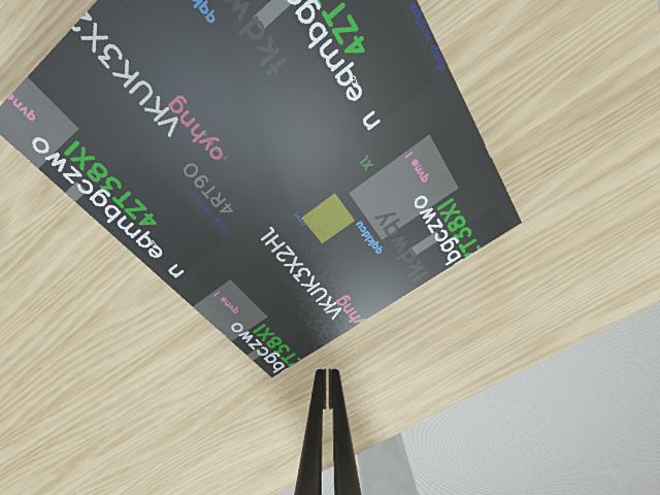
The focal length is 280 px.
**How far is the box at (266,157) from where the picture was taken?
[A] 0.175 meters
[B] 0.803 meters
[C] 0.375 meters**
[A] 0.175 meters

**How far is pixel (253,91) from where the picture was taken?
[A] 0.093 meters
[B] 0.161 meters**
[B] 0.161 meters

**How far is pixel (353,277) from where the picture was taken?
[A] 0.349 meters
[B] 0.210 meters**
[B] 0.210 meters

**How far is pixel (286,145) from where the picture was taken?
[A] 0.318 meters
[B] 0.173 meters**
[B] 0.173 meters

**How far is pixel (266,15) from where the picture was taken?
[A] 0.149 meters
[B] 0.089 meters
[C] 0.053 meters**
[A] 0.149 meters

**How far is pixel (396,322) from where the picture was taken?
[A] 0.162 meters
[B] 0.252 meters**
[B] 0.252 meters

